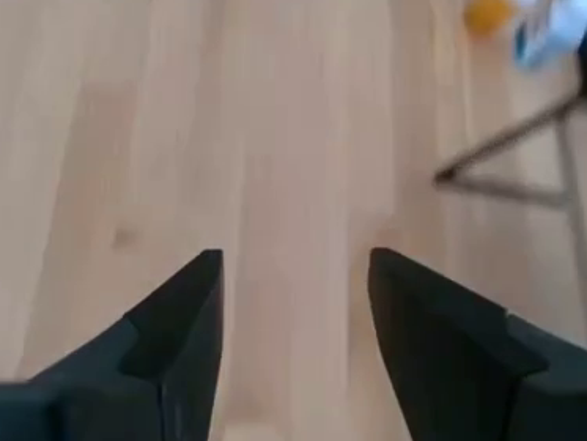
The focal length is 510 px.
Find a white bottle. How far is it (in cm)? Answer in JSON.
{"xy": [576, 14], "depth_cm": 48.9}
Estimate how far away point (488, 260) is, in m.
0.459
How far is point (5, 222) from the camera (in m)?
0.361
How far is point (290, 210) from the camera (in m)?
0.424
